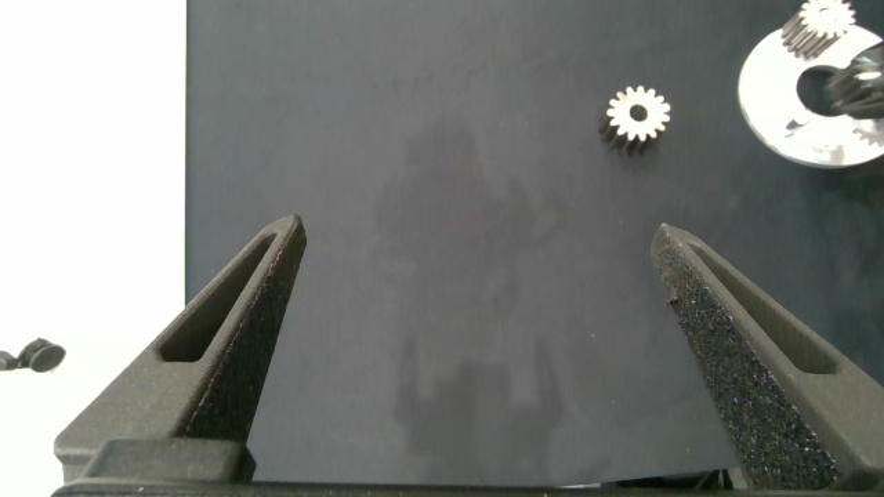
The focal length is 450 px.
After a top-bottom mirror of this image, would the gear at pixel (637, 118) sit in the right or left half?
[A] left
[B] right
B
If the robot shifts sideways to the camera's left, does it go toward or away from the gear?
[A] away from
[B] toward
A
